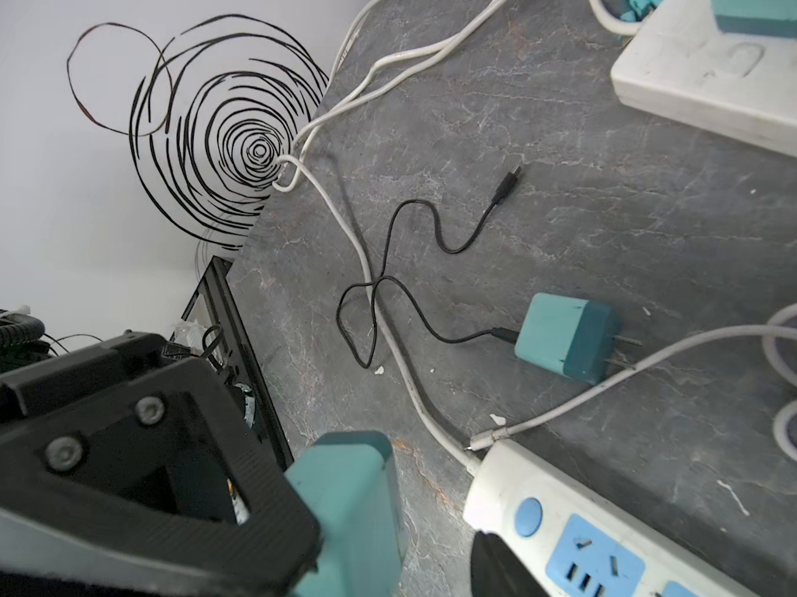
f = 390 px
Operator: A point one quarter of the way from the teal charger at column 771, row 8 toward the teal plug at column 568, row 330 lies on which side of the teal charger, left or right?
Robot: left
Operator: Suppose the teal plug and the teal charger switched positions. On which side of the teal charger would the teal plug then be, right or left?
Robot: right
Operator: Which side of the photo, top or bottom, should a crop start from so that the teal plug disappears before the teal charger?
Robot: bottom
